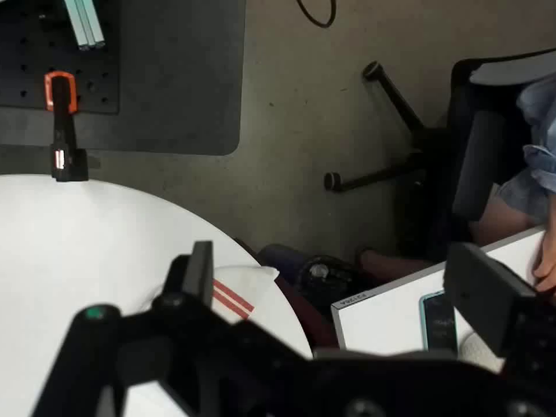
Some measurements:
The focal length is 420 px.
Distance of point (x=326, y=172) relative to point (x=399, y=376) in mm?
Approximately 1437 mm
I want to know how far point (x=201, y=338) is from point (x=544, y=243). [mm]
Approximately 928 mm
what's the real distance point (x=365, y=92) to point (x=241, y=391)
[mm]
Approximately 1555 mm
